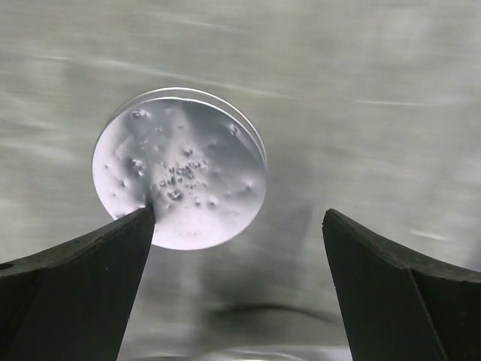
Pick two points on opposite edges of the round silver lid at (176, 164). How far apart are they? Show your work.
True size ≈ 8.0 cm
Endpoints: (110, 119), (254, 216)
Apparent size = √((254 − 110)² + (216 − 119)²) = 174 px
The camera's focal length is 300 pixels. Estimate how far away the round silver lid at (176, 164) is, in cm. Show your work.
Distance = focal length × true size ÷ apparent size = 300 × 8.0 ÷ 174 = 13.8 cm
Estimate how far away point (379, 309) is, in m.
0.09
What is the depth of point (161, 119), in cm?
12.8
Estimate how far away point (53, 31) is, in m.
0.12
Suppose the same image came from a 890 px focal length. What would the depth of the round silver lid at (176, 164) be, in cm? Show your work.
Distance = focal length × true size ÷ apparent size = 890 × 8.0 ÷ 174 = 40.9 cm
